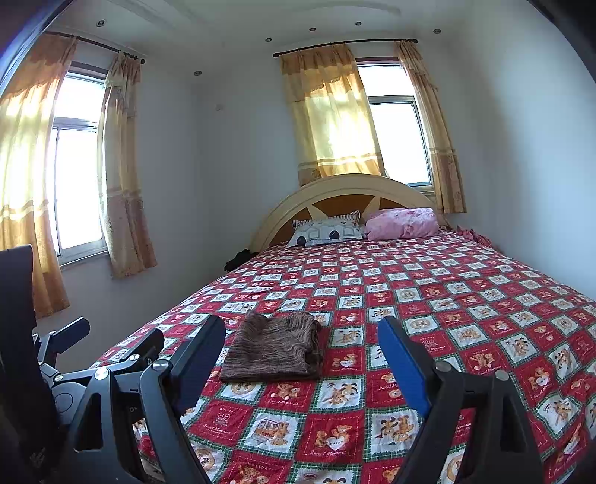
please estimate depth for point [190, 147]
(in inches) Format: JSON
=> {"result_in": 80.2}
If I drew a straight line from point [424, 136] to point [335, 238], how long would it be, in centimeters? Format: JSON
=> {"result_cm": 129.2}
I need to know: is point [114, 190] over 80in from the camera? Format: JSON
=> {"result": false}
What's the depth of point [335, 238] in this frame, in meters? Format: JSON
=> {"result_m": 1.712}
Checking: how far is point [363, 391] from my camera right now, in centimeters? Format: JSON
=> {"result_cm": 32.2}
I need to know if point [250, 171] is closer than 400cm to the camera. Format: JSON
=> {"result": true}
